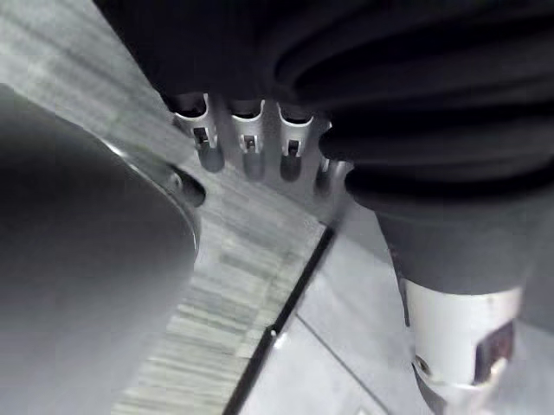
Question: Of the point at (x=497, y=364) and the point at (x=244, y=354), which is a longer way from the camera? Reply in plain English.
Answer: That's the point at (x=244, y=354).

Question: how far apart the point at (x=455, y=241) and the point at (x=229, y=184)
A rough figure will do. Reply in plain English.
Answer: About 577 millimetres, straight-line.

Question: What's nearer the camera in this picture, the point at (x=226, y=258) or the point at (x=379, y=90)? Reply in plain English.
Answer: It's the point at (x=379, y=90).

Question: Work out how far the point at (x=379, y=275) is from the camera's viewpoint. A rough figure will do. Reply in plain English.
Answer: Depth: 608 millimetres.

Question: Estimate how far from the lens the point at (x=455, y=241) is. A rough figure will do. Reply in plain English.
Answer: I'd estimate 64 millimetres.

